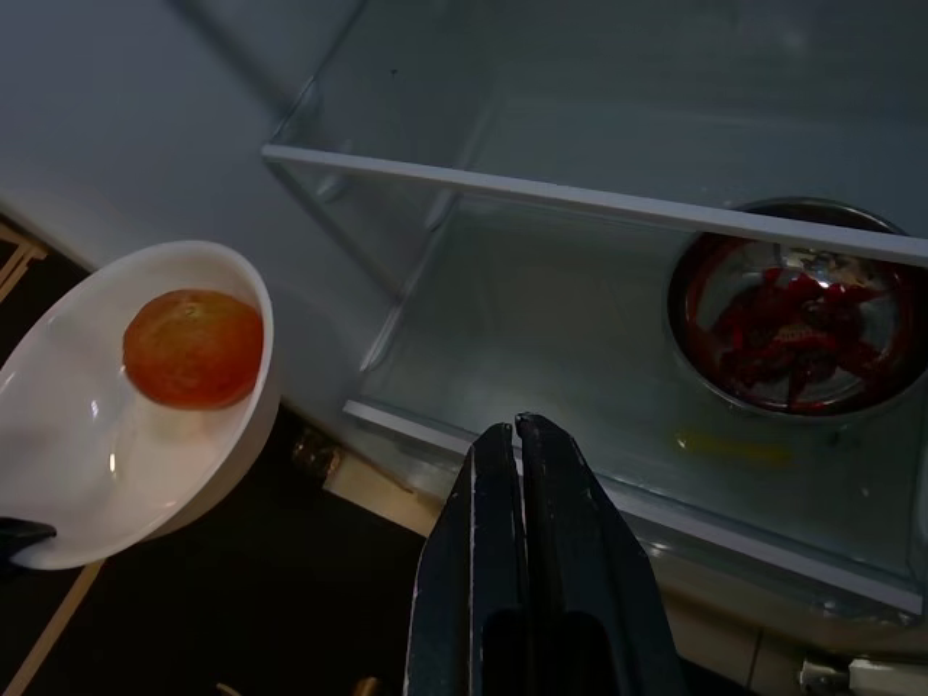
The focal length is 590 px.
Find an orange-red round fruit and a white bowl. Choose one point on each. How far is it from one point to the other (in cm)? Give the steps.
Orange-red round fruit: pixel (195, 341), depth: about 27.7 cm
White bowl: pixel (105, 464), depth: about 30.4 cm
Offset in the image plane: about 8.7 cm
Depth offset = 30.4 - 27.7 = 2.7 cm
Straight-line distance = sqrt(offset in the image plane^2 + depth offset^2) = sqrt(8.7^2 + 2.7^2) = 9.1 cm
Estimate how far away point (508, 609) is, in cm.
6.7
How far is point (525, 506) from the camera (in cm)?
8.5
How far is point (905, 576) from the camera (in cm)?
40.5
